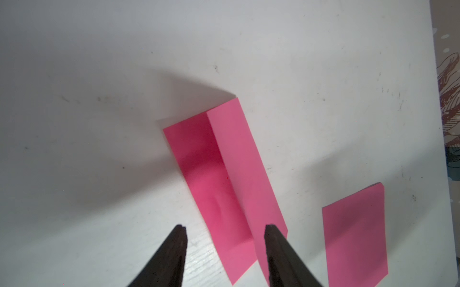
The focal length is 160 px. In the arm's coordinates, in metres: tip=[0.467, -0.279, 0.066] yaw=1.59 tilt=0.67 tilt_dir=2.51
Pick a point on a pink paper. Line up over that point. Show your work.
Pink paper: at (353, 217)
Where the gripper would land: (202, 205)
Error right in the image ≈ 0.220 m
Error up in the image ≈ -0.047 m
Image right, in the arm's axes = (cos(yaw), sin(yaw)) = (cos(1.59), sin(1.59)) = (-0.019, 1.000)
Image up, in the arm's axes = (-sin(yaw), cos(yaw)) = (-1.000, -0.019)
Move = error right * image right + error up * image up = 0.220 * (-0.019, 1.000) + (-0.047) * (-1.000, -0.019) = (0.043, 0.221) m
New position = tip + move = (0.467, -0.279) + (0.043, 0.221) = (0.510, -0.058) m
Distance to move = sqrt(0.043^2 + 0.221^2) = 0.225 m
Lined up already (within 0.02 m)? 0.225 >= 0.02, so no
